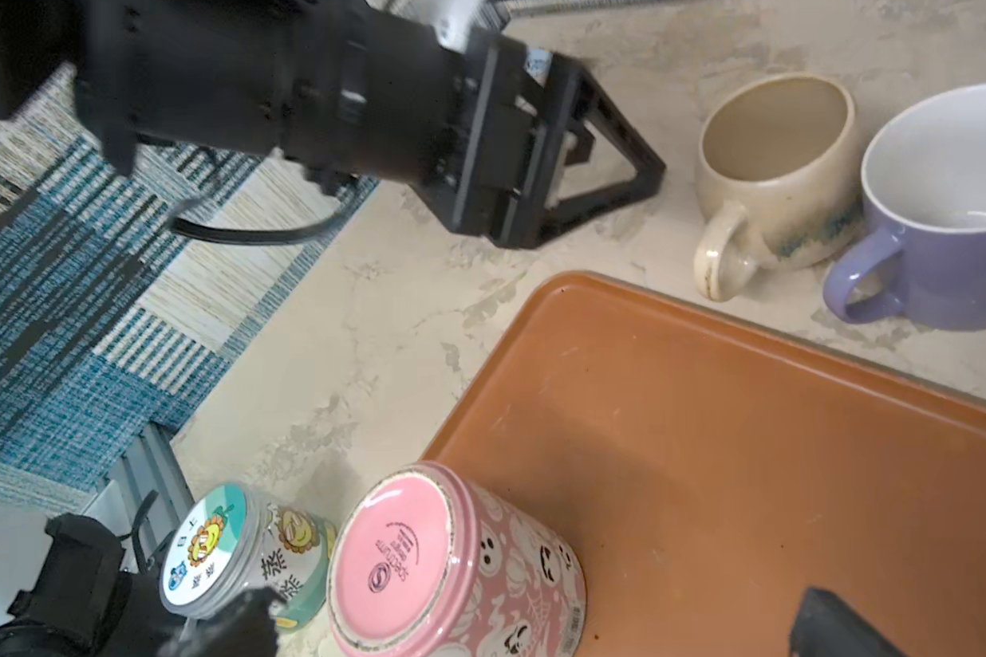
Would the centre of the photo get closer to the cream mug seen at (771, 119) if the cream mug seen at (771, 119) were nudged slightly rightward?
no
Calling sorted(objects, key=lambda o: o.y) on pixel coordinates with y pointing down, which is last, the pink mug seen at (457, 591) or the cream mug seen at (771, 119)?
the pink mug
Seen from the wrist camera, if a straight sideways move brings the gripper against the lilac mug seen at (984, 165), which side of the lilac mug seen at (984, 165), left or right, gets touched?
left
Pushing the pink mug seen at (457, 591) away from the lilac mug seen at (984, 165): right or left, camera view?
left
Should the operator aim the camera further right or left to push the cream mug seen at (771, 119) out of the frame sooner?
left
